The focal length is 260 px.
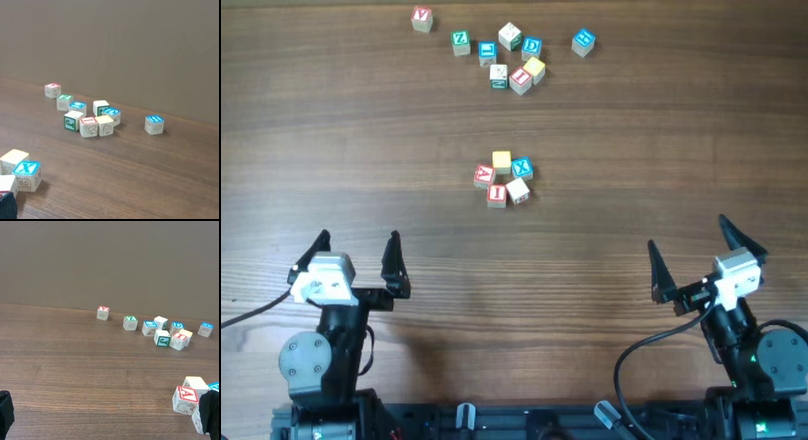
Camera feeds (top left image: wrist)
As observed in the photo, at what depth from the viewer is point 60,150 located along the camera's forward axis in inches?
18.35

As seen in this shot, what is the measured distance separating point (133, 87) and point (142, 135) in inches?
6.91

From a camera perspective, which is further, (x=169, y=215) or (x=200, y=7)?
(x=200, y=7)

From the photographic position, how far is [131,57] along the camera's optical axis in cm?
63.5

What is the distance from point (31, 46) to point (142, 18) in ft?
1.11

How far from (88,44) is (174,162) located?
1.267 feet

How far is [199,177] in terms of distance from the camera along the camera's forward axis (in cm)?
40.2

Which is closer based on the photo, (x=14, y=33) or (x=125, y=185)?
(x=125, y=185)

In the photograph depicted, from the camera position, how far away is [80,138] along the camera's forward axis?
19.80 inches

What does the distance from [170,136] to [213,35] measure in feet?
0.78

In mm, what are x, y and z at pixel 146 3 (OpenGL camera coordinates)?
(84, 237, -576)

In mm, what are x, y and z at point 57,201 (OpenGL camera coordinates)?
(-68, -123, -352)

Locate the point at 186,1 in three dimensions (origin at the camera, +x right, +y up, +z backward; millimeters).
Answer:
(165, 229, -537)

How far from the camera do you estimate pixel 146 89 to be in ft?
2.12

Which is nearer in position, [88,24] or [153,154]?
[153,154]

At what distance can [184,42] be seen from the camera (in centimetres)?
56.6

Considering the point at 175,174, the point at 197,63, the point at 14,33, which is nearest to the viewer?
the point at 175,174

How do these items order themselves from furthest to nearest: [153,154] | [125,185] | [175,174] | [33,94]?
[33,94]
[153,154]
[175,174]
[125,185]

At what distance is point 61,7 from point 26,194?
485 millimetres

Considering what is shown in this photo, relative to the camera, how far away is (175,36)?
0.57m

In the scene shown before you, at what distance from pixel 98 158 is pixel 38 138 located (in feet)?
0.43

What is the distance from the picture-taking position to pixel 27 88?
0.75 m

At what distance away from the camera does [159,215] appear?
0.33 metres
